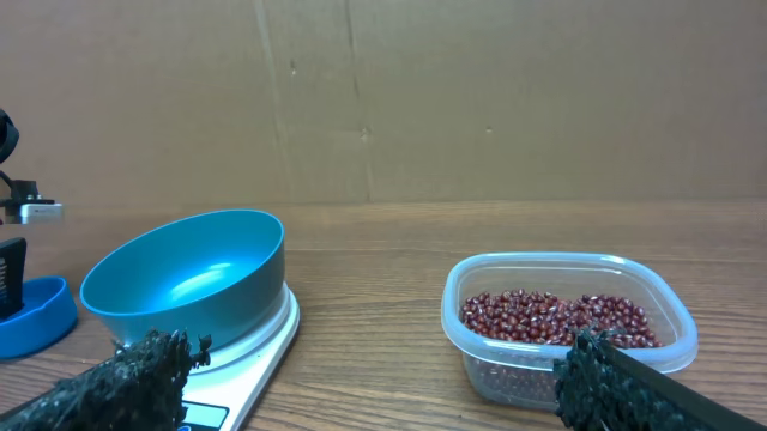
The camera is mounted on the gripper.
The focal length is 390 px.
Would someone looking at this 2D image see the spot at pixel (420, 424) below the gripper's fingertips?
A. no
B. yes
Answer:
B
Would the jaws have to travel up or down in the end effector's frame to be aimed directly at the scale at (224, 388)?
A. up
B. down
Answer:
B
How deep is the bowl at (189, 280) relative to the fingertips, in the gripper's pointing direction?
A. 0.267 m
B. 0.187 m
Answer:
A
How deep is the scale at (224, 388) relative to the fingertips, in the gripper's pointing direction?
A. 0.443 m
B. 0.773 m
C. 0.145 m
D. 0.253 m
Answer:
C
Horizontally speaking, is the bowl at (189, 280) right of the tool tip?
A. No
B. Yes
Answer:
A
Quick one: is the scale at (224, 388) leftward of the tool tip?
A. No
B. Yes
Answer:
B
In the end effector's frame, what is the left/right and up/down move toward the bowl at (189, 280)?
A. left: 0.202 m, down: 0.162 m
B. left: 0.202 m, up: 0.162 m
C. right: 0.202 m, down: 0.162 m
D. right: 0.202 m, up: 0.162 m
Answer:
A
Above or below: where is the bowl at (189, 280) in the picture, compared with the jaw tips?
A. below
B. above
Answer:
B
